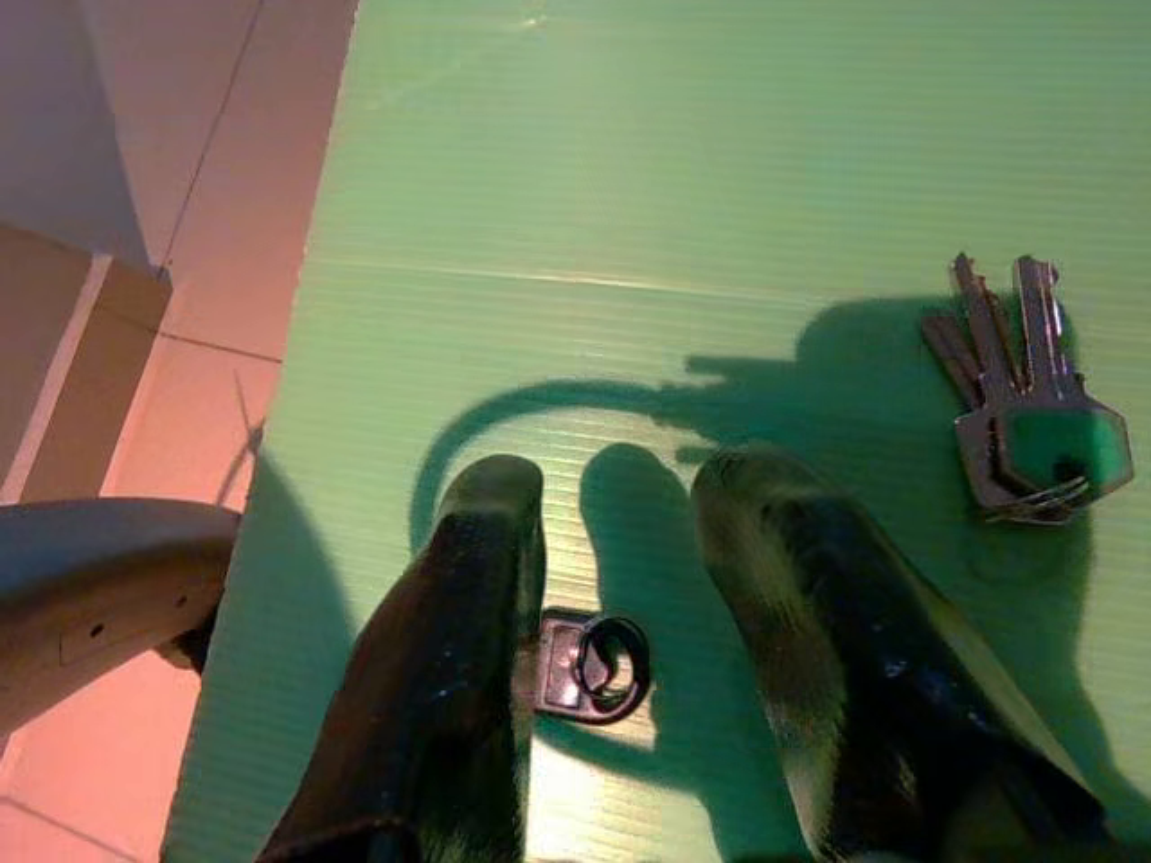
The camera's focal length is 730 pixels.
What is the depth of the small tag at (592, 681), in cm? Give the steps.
True size ≈ 1.8 cm
Edges: (589, 723), (599, 617)
Size in pixels = sqrt((599 - 589)^2 + (723 - 617)^2) = 106 px
Distance = focal length * true size / size in pixels = 730 * 1.8 / 106 = 12.4 cm
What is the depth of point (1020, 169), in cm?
14.4
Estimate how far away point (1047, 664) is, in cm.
12.5
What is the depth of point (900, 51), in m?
0.153
